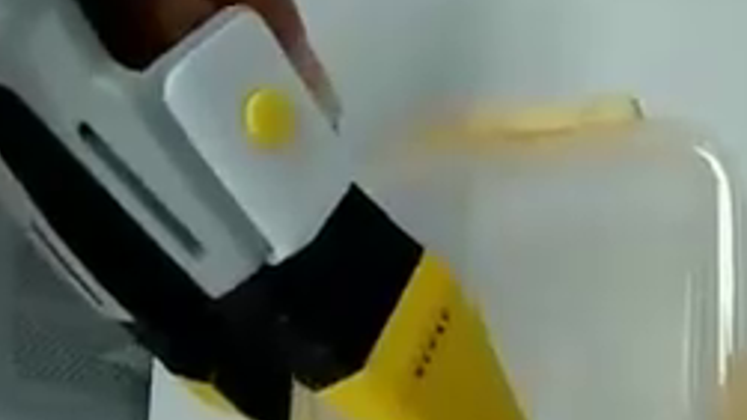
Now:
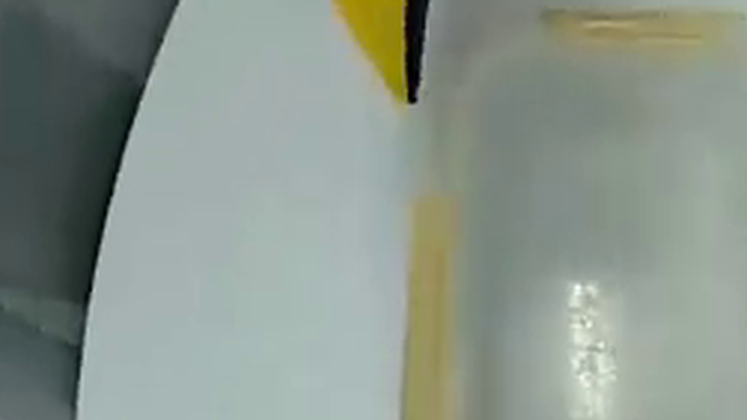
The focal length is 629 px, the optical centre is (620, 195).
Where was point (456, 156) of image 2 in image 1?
[428, 233]
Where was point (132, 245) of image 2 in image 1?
hidden
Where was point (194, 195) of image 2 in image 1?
hidden
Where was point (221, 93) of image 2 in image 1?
hidden
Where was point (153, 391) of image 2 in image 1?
out of view
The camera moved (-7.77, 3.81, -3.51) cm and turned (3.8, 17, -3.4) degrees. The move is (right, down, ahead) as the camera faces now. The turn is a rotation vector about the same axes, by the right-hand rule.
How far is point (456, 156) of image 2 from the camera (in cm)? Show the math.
Match in image 1: (428, 233)
Lens distortion: small
Without the rotation = (428, 233) rotated by (-3.8, -17, 3.4) degrees = (190, 265)
Parallax in x = 190 - 456 = -266 px
Pixels from centre = 190 - 620 = -430 px
Depth = (focal length * move right - pixels from centre * move ahead) / parallax = (629 * (-7.77) - (-430) * (-3.51)) / (-266) = (-4887.33 - 1509.3) / (-266) = -6396.63 / (-266) = 24.0 cm
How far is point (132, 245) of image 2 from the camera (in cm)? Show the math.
Match in image 1: hidden, so can't triangulate
Estimated depth ≈ 21.2 cm
